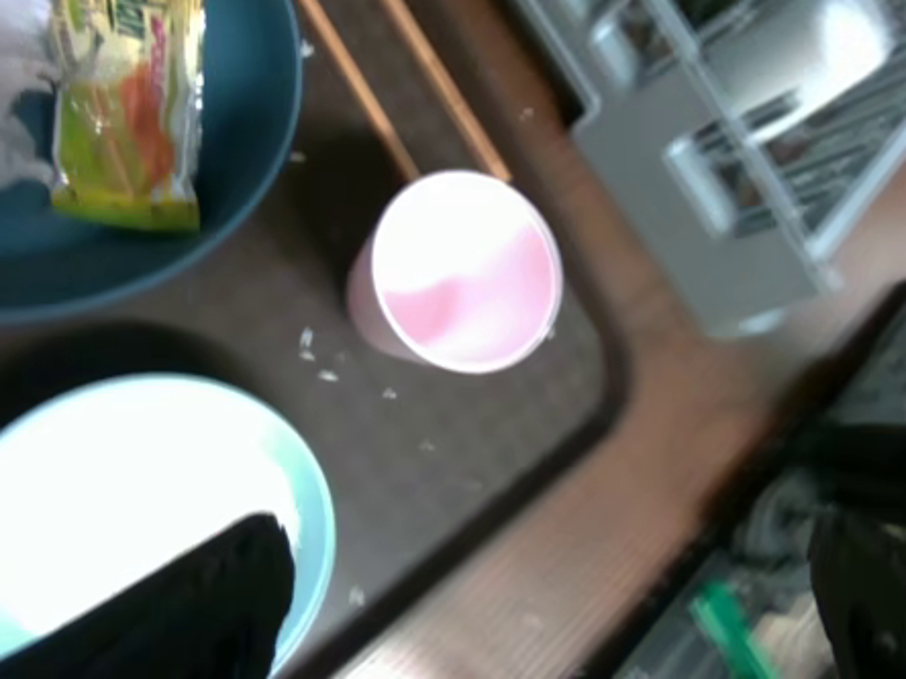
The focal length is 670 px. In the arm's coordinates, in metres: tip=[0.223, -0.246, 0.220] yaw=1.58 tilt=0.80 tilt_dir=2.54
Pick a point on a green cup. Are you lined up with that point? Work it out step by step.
Green cup: at (94, 496)
Going straight down, the gripper lands at: (297, 471)
Error right in the image: about -0.066 m
Error up in the image: about -0.010 m
Image right, in the arm's axes = (cos(yaw), sin(yaw)) = (cos(1.58), sin(1.58)) = (-0.009, 1.000)
Image up, in the arm's axes = (-sin(yaw), cos(yaw)) = (-1.000, -0.009)
Move = error right * image right + error up * image up = -0.066 * (-0.009, 1.000) + (-0.010) * (-1.000, -0.009) = (0.011, -0.066) m
Goal = tip + move = (0.223, -0.246) + (0.011, -0.066) = (0.234, -0.312) m
Distance to move = sqrt(0.011^2 + (-0.066)^2) = 0.067 m
Lined up (within 0.02 m)? 0.067 >= 0.02, so no
